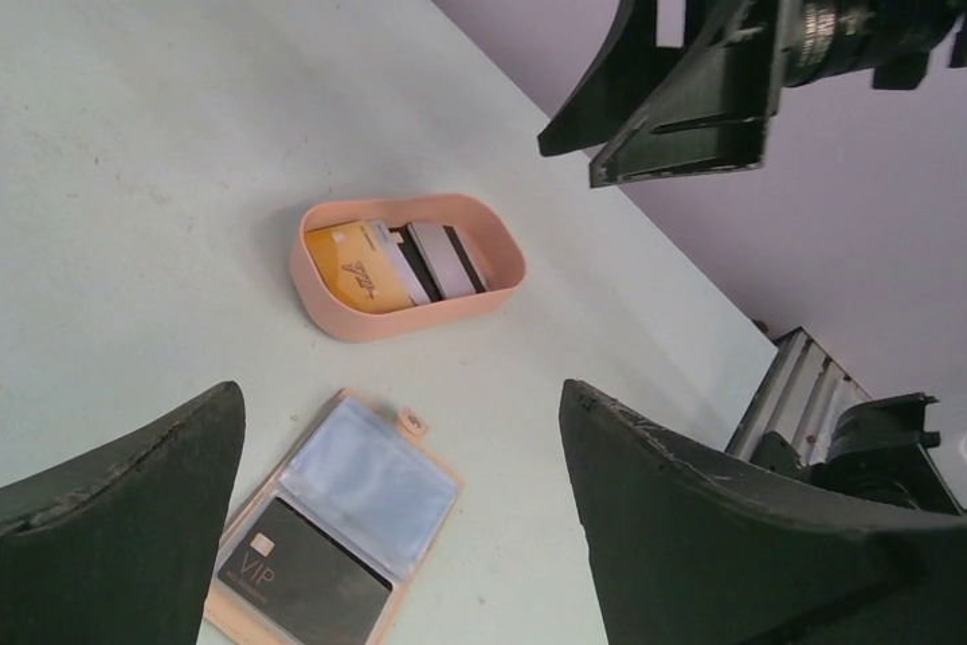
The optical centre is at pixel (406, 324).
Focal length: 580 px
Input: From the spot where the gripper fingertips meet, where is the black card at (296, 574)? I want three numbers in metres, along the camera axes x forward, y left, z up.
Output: [0.159, 0.058, -0.116]
